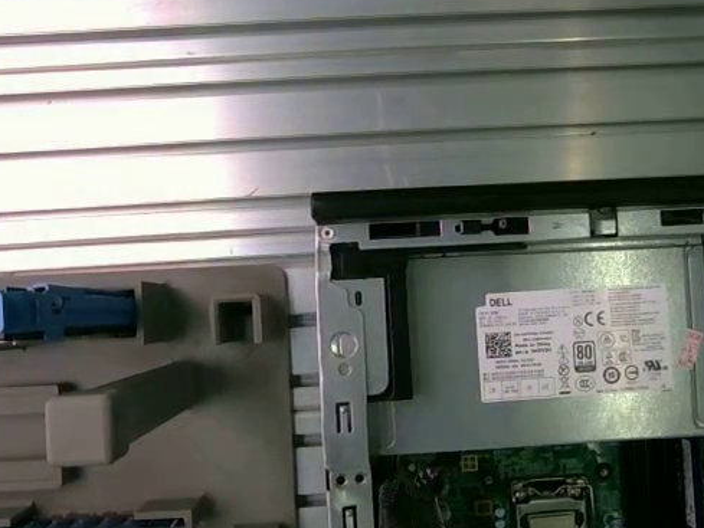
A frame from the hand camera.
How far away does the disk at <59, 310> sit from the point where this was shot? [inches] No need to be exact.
10 inches
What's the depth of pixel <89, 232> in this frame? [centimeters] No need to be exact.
39 centimeters
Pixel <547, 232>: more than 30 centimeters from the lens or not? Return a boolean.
false
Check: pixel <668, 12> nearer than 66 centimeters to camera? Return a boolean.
true
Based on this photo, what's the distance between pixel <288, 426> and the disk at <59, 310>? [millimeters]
167 millimeters
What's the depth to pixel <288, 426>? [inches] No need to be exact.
15 inches
